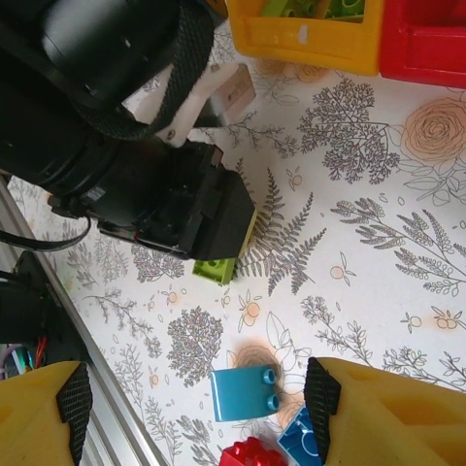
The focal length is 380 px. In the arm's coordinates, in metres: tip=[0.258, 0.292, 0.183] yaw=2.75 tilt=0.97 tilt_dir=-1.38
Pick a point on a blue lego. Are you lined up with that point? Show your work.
Blue lego: at (243, 390)
Where the gripper would land if it went straight down: (381, 362)
Offset right in the picture ~ -0.079 m
Offset up in the picture ~ -0.015 m
Picture right, in the arm's axes = (cos(yaw), sin(yaw)) = (cos(2.75), sin(2.75)) = (-0.924, 0.382)
Picture up, in the arm's axes = (-sin(yaw), cos(yaw)) = (-0.382, -0.924)
Move = offset right * picture right + offset up * picture up = -0.079 * (-0.924, 0.382) + (-0.015) * (-0.382, -0.924) = (0.079, -0.016) m
New position = tip + move = (0.258, 0.292) + (0.079, -0.016) = (0.337, 0.276) m
Length of the move = sqrt(0.079**2 + (-0.016)**2) = 0.081 m
Lined up (within 0.02 m)? 0.081 >= 0.02, so no
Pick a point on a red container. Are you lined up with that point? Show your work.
Red container: at (433, 44)
Where the gripper would land if it went straight down: (381, 362)
Offset right in the picture ~ 0.064 m
Offset up in the picture ~ 0.155 m
Picture right, in the arm's axes = (cos(yaw), sin(yaw)) = (cos(2.75), sin(2.75)) = (-0.924, 0.382)
Picture up, in the arm's axes = (-sin(yaw), cos(yaw)) = (-0.382, -0.924)
Move = offset right * picture right + offset up * picture up = 0.064 * (-0.924, 0.382) + 0.155 * (-0.382, -0.924) = (-0.118, -0.119) m
New position = tip + move = (0.258, 0.292) + (-0.118, -0.119) = (0.140, 0.173) m
Length of the move = sqrt((-0.118)**2 + (-0.119)**2) = 0.168 m
Lined up (within 0.02 m)? 0.168 >= 0.02, so no
